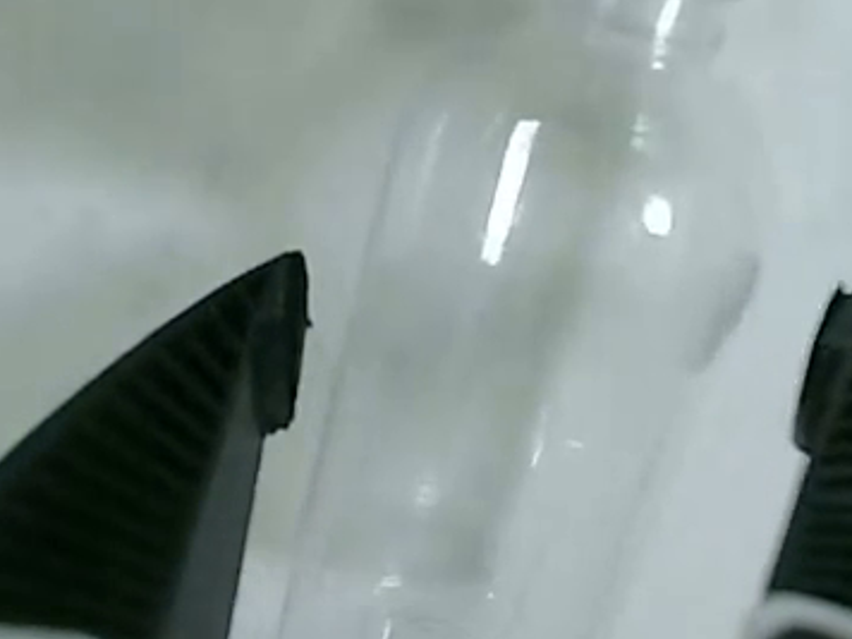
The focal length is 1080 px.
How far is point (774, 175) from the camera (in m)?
0.163
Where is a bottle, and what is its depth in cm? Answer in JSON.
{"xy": [558, 269], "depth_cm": 16.4}
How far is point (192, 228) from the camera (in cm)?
16.0
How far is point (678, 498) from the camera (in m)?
0.180
